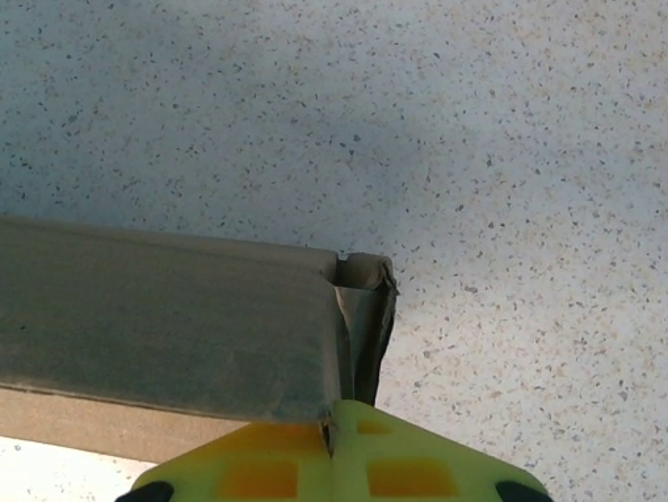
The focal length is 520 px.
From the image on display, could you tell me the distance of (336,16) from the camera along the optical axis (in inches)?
12.04

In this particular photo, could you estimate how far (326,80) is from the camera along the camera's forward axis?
30.3cm

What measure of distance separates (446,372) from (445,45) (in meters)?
0.191

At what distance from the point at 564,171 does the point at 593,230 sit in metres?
0.038

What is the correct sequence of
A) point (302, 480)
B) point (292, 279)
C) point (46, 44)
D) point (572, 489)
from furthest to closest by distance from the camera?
point (46, 44) → point (572, 489) → point (292, 279) → point (302, 480)

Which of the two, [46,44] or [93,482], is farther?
[46,44]

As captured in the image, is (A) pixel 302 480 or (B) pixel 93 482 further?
(B) pixel 93 482

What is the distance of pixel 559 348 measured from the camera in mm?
290

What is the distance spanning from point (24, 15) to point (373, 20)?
21.6 centimetres

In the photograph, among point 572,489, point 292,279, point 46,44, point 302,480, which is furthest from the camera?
point 46,44

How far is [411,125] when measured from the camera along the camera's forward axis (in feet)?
0.986

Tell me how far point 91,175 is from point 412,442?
0.926 ft

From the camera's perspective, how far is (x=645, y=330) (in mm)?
291

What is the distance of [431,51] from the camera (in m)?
0.304

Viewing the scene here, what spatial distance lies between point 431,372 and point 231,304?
219 millimetres

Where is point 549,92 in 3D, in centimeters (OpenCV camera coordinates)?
(12.7, -9.3, 30.1)

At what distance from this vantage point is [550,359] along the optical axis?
0.951 feet

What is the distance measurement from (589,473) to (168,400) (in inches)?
11.30

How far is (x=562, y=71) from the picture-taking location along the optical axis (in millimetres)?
302

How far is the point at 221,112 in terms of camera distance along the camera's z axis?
0.302 metres

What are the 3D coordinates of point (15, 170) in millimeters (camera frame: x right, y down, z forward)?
(-191, -48, 300)

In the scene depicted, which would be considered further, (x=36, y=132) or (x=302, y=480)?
(x=36, y=132)

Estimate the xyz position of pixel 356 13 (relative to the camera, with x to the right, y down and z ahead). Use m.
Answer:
(0.013, -0.143, 0.306)
